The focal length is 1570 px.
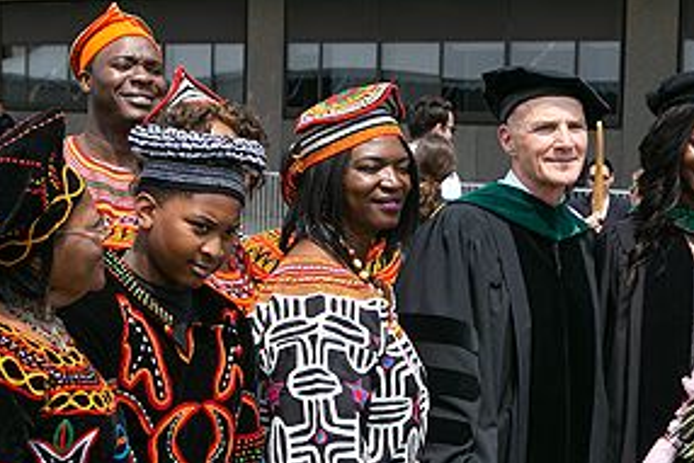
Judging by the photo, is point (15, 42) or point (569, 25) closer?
point (569, 25)

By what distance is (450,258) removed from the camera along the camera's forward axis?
440cm

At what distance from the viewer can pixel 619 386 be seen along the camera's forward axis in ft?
15.3

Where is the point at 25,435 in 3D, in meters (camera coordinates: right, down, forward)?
(-0.62, 0.40, 3.09)

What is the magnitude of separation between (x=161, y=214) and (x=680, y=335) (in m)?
1.73

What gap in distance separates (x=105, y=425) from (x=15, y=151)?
1.90 feet

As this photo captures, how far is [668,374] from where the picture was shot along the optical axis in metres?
4.61

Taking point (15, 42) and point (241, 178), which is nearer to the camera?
point (241, 178)

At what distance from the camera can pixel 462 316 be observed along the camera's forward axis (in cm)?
433

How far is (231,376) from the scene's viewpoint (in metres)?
3.73

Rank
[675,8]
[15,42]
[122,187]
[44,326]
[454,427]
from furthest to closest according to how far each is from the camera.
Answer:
[15,42] > [675,8] > [122,187] > [454,427] > [44,326]

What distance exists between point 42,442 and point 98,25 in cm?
305

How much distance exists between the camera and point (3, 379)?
3090 millimetres

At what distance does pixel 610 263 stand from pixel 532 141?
1.72 feet

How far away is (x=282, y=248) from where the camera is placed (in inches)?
160

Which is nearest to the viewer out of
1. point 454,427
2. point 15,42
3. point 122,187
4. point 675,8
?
point 454,427

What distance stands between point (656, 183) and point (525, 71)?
0.60 meters

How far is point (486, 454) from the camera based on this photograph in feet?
13.9

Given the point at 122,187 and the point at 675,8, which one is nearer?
the point at 122,187

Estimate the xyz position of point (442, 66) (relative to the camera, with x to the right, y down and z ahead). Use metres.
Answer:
(1.28, -2.19, 21.03)

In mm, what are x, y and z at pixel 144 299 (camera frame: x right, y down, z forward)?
(-458, 156, 3632)

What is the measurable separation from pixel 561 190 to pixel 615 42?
15.1m

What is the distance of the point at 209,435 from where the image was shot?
12.0 ft
